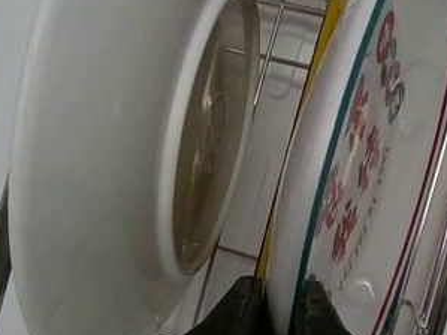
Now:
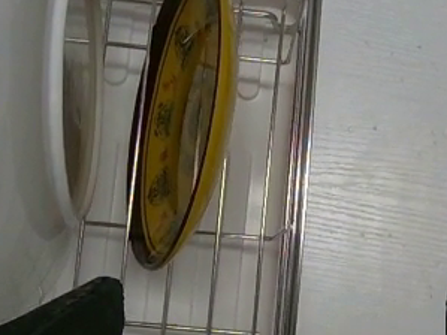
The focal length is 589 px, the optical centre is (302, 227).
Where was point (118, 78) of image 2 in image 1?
[280, 91]
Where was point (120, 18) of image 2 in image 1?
[291, 27]
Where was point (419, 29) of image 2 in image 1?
out of view
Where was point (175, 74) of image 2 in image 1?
hidden
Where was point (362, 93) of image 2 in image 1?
out of view
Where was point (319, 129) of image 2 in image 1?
out of view
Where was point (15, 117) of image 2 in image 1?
[127, 193]
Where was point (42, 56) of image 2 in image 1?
[168, 120]
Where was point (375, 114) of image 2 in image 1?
out of view
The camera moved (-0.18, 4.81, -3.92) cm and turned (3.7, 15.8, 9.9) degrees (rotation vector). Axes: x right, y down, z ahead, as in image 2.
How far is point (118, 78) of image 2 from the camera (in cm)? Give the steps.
In image 1: (280, 91)
Lens distortion: small
Without the rotation = (280, 91) rotated by (-3.7, -15.8, -9.9) degrees = (92, 145)
Shift in y = 145 − 78 = 67 px
Pixels from centre = 145 − 227 = -82 px
Depth = (focal length × move down − pixels from centre × move ahead) / shift = (589 × 4.81 − (-82) × (-3.92)) / 67 = (2833.09 − 321.44) / 67 = 2511.65 / 67 = 37.5 cm
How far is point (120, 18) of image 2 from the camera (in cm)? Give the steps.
In image 1: (291, 27)
Lens distortion: small
Without the rotation = (291, 27) rotated by (-3.7, -15.8, -9.9) degrees = (93, 79)
Shift in y = 79 − 18 = 61 px
Pixels from centre = 79 − 227 = -148 px
Depth = (focal length × move down − pixels from centre × move ahead) / shift = (589 × 4.81 − (-148) × (-3.92)) / 61 = (2833.09 − 580.16) / 61 = 2252.93 / 61 = 36.9 cm
